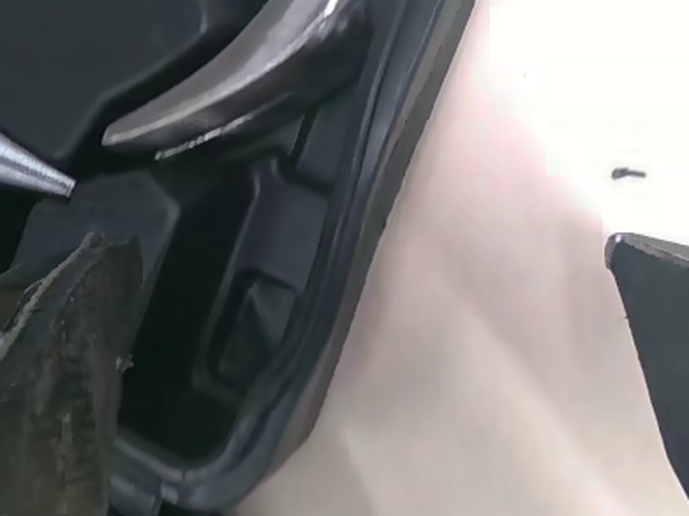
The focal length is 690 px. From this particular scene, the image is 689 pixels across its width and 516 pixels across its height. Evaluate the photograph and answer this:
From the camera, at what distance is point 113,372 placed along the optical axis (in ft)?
0.288

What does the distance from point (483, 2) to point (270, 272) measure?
64 mm

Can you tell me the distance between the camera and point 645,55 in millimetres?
119

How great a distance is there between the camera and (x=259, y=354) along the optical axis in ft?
0.410

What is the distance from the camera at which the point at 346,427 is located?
135mm

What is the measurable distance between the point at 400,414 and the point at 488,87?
0.063 meters

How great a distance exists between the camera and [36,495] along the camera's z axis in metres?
0.064

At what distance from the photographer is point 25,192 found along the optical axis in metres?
0.136

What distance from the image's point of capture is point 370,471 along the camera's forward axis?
0.439 feet

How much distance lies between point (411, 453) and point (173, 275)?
55mm

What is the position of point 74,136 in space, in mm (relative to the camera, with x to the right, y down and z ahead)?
(-50, -23, 126)

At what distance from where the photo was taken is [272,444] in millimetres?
112

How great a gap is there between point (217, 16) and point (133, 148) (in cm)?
2.8

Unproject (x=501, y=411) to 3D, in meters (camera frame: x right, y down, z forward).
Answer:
(0.028, 0.027, 0.126)

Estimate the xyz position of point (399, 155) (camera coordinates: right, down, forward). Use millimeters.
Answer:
(9, -17, 112)

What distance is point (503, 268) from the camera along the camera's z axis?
4.95 inches

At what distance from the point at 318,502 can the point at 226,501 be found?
2.9 cm
